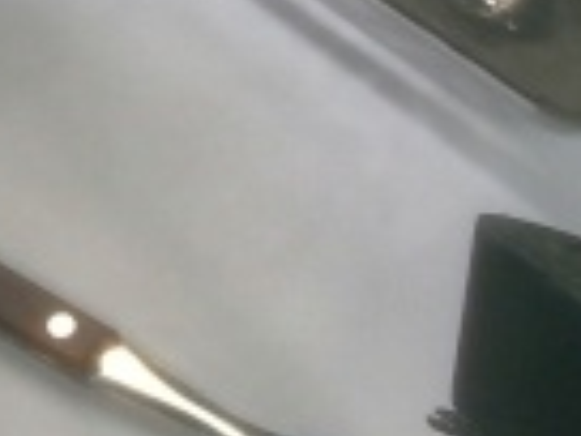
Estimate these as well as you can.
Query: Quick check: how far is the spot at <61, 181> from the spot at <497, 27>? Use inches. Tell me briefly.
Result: I get 4.5 in.
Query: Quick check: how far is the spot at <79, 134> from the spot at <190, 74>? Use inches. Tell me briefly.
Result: I get 1.4 in.
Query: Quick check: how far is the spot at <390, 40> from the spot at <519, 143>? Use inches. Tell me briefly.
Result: I get 1.8 in.
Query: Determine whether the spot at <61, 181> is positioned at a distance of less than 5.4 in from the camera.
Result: Nope.
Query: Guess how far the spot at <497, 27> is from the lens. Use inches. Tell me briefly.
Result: It's roughly 9.5 in from the lens.
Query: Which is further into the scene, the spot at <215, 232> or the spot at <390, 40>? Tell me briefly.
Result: It would be the spot at <390, 40>.
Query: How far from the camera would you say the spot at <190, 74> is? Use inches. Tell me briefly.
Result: The spot at <190, 74> sits about 10.1 in away.
